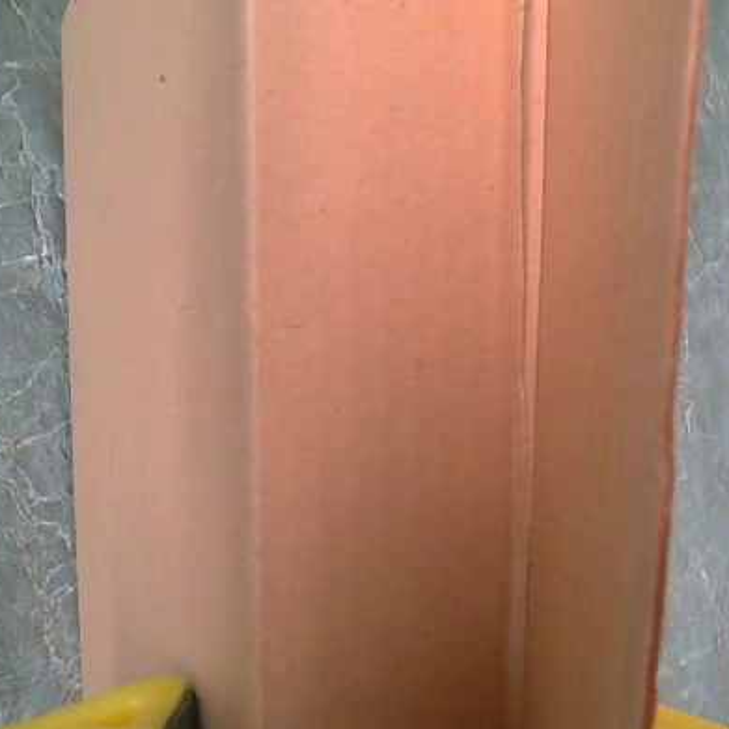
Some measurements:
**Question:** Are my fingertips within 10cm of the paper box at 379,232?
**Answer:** yes

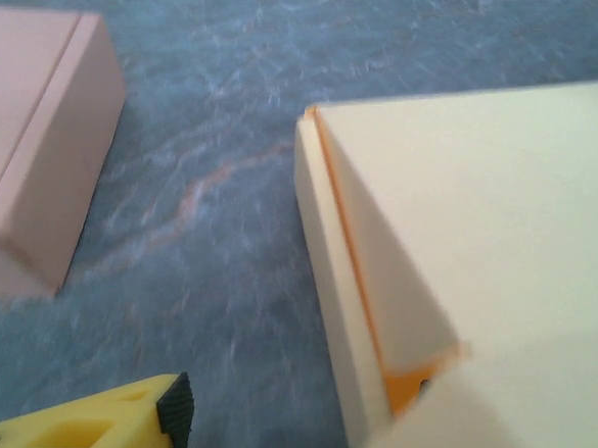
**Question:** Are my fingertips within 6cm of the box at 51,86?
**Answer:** no

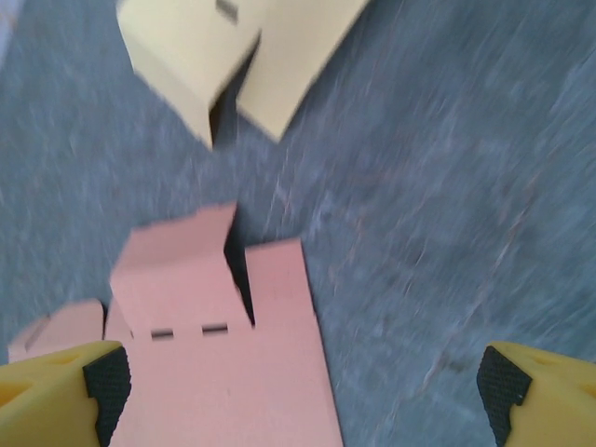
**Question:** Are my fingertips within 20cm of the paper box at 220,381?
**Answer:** yes

